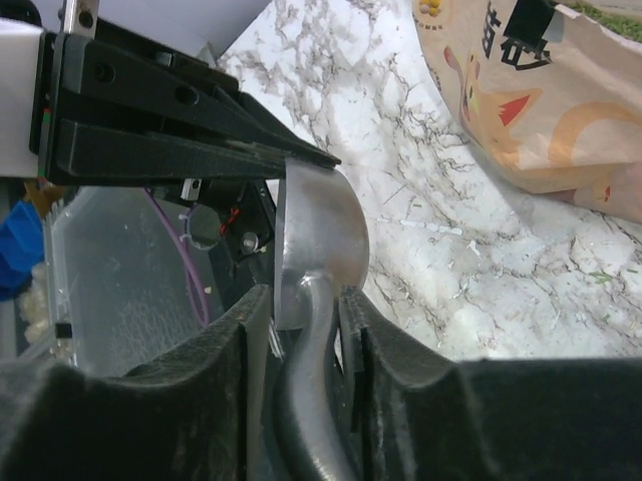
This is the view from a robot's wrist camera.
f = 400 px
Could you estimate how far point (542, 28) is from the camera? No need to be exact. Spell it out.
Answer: Eighteen centimetres.
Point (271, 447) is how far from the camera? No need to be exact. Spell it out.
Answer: Forty-three centimetres.
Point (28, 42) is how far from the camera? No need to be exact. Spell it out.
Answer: Fifteen centimetres.
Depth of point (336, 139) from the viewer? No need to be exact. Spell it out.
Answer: Forty-seven centimetres.
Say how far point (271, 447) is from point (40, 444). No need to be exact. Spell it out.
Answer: Forty-five centimetres.
